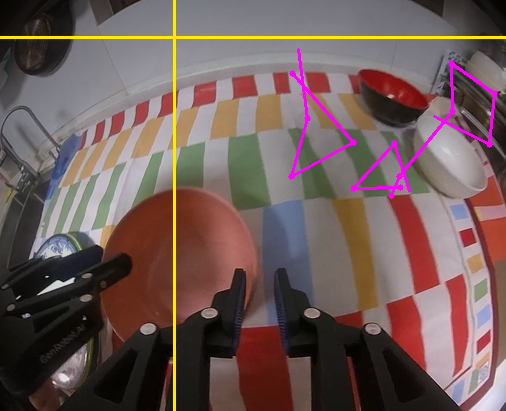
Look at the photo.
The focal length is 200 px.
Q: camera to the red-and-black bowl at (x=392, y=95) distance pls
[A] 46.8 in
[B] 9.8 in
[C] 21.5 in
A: B
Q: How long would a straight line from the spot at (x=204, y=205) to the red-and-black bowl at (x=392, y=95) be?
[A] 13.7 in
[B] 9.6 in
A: A
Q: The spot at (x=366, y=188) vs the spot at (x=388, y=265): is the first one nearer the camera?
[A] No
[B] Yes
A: A
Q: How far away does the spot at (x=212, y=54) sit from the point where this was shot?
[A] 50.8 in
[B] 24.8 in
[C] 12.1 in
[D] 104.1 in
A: C
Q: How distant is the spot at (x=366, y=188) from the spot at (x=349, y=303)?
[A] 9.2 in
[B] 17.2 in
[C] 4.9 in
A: C
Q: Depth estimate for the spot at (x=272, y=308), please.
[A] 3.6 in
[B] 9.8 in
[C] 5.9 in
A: C
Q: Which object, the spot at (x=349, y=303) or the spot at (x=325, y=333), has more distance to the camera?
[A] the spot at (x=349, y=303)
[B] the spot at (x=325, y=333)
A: A
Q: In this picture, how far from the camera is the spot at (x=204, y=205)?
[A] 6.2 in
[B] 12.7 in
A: A
